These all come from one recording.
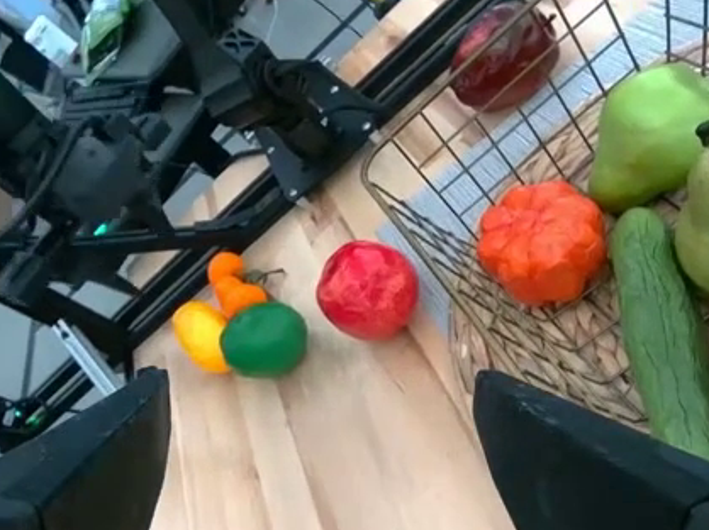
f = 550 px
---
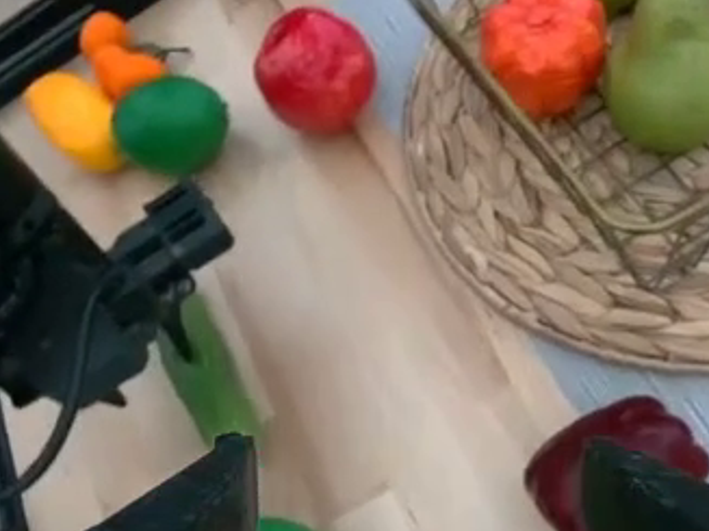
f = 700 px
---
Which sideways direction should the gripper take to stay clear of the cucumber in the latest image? Right
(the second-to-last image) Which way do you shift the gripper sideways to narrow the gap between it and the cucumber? Right
